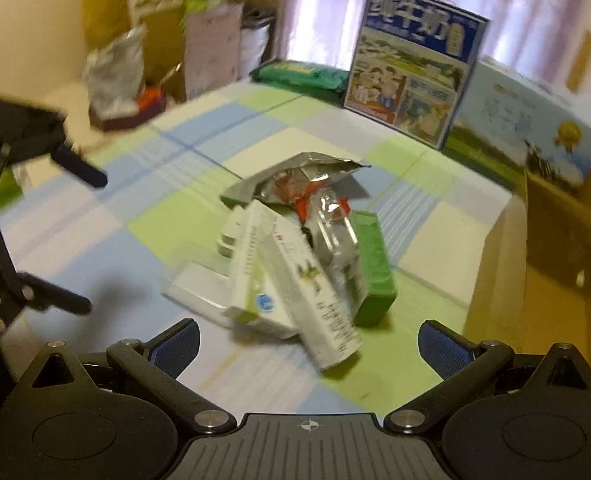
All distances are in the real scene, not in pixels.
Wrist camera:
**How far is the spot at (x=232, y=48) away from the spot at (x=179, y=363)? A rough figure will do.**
Close to 152 centimeters.

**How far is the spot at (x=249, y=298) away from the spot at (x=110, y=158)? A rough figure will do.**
Close to 37 centimeters.

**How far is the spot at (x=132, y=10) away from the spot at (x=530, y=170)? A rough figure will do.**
Close to 153 centimeters.

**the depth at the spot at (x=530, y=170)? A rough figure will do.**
It's 48 centimeters away.

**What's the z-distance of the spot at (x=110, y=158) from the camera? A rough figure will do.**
Around 47 centimeters.

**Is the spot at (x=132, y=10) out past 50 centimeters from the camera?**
Yes

